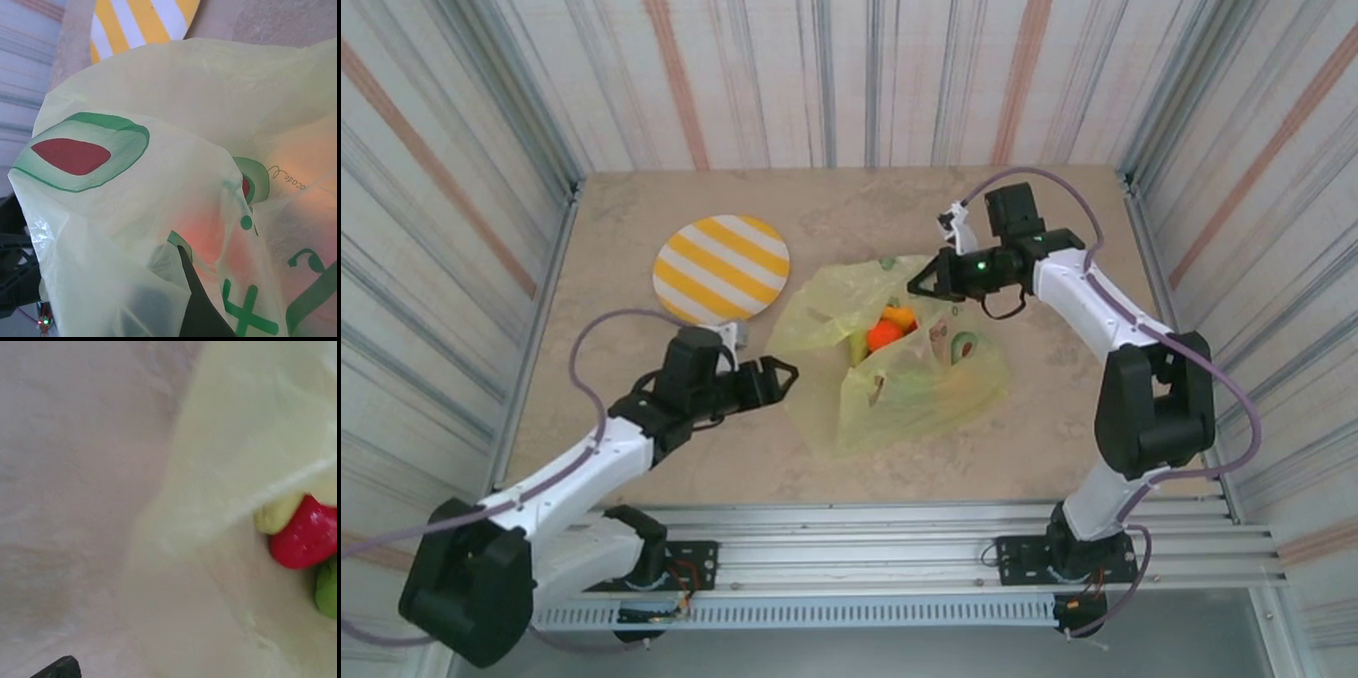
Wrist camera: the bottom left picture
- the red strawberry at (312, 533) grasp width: 53 mm
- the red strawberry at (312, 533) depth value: 240 mm
